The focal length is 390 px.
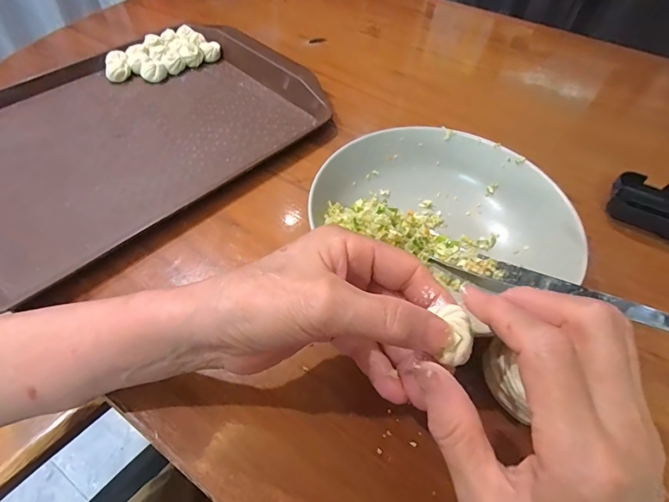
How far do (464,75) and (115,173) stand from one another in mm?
949

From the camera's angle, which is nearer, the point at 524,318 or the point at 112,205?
the point at 524,318

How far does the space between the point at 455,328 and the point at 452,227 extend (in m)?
0.18

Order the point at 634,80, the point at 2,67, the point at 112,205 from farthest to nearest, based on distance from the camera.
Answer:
the point at 634,80 → the point at 2,67 → the point at 112,205

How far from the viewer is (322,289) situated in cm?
17.5

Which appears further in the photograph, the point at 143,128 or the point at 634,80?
the point at 634,80

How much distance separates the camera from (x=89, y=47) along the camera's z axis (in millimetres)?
580

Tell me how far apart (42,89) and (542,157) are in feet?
3.76

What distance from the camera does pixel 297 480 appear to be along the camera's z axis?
0.24m

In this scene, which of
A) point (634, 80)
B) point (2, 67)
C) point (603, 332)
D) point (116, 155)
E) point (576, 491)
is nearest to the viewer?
point (576, 491)

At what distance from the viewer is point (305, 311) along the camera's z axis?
6.79 inches

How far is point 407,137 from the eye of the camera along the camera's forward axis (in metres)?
0.36

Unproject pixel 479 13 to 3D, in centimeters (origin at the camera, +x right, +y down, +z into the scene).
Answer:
(32.8, -54.5, 93.3)

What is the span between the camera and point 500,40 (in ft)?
3.18

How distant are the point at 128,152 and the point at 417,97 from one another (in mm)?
862

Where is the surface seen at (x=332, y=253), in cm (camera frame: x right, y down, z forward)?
(-0.2, 0.1, 19.8)

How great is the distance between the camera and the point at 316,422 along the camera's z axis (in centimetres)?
25.8

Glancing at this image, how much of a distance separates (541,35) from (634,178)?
694 millimetres

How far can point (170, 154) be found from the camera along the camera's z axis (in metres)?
0.39

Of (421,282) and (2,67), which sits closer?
(421,282)

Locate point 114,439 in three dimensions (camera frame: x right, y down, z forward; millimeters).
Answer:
(-588, 502, 979)

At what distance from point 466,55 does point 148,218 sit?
3.139 feet

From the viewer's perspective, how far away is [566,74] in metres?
0.99
